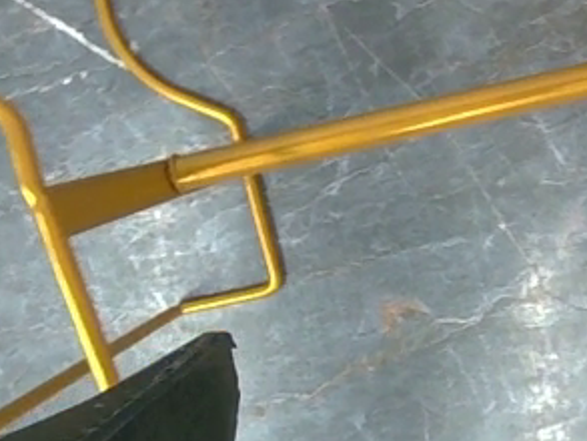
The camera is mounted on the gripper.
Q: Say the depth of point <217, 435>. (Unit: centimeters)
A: 14cm from the camera.
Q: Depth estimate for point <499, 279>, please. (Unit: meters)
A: 0.33m or so.
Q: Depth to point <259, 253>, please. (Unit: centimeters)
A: The depth is 35cm.
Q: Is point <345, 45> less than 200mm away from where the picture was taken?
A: no
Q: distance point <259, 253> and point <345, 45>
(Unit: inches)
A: About 3in.
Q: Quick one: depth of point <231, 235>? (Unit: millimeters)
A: That's 353mm.
